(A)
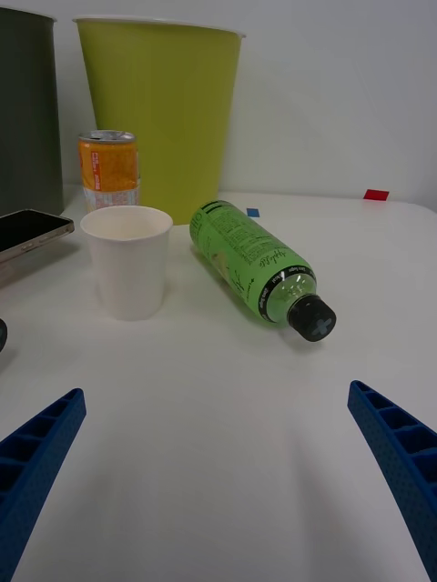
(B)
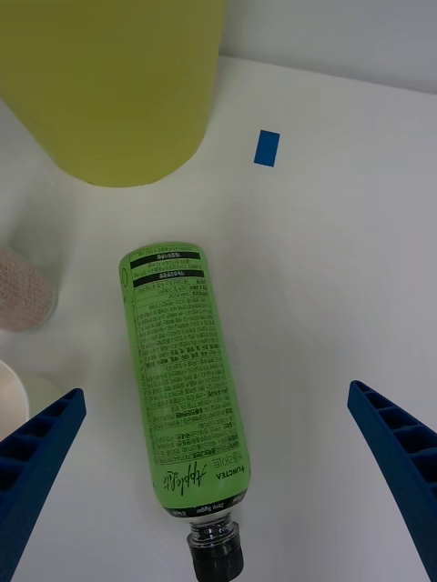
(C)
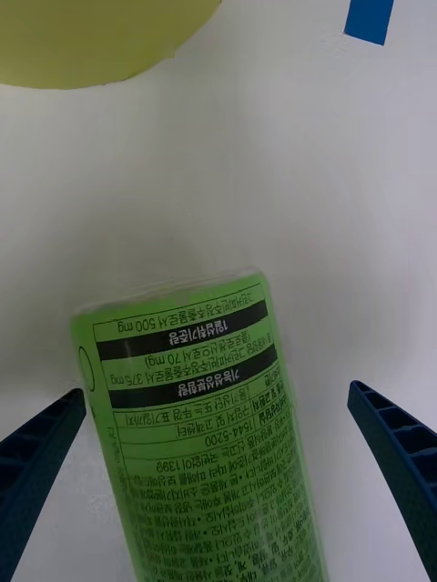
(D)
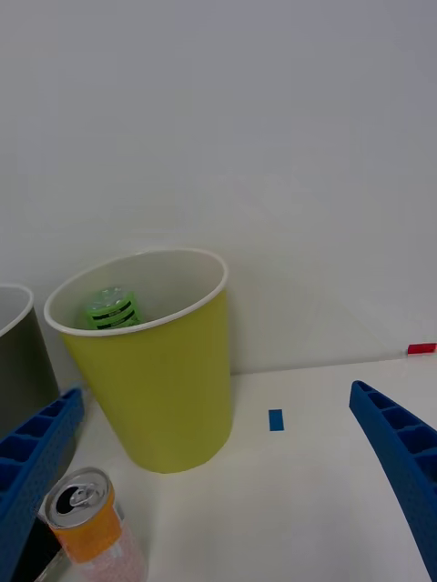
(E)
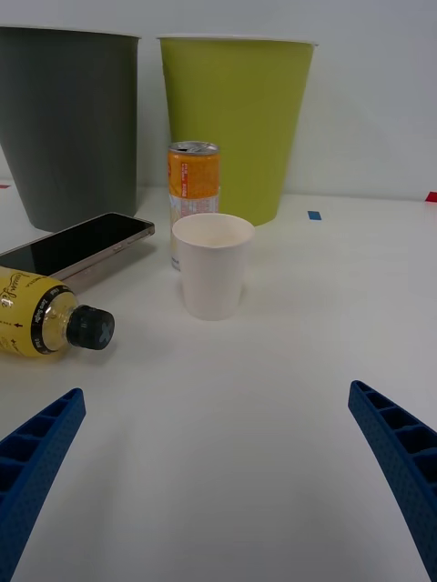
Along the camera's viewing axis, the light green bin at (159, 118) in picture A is 16.2 inches out.
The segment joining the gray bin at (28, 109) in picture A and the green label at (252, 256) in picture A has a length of 12.3 inches.
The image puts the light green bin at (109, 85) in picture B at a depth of 7.9 inches.
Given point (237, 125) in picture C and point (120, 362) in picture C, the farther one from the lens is point (237, 125) in picture C.
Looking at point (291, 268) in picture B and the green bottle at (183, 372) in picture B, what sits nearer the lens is the green bottle at (183, 372) in picture B.
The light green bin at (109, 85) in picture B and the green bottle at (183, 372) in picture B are 6.7 inches apart.
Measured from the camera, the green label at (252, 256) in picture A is 12.0 inches away.
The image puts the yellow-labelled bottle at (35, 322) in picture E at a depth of 9.7 inches.
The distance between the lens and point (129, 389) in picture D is 14.3 inches.
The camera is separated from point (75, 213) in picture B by 12.0 inches.
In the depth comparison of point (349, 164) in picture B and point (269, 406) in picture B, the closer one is point (269, 406) in picture B.
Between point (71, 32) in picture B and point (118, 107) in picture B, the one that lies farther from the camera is point (118, 107) in picture B.
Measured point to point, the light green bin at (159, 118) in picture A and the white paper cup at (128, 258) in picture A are 8.9 inches apart.
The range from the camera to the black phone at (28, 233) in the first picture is 13.9 inches.
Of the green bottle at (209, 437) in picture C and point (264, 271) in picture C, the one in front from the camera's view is the green bottle at (209, 437) in picture C.
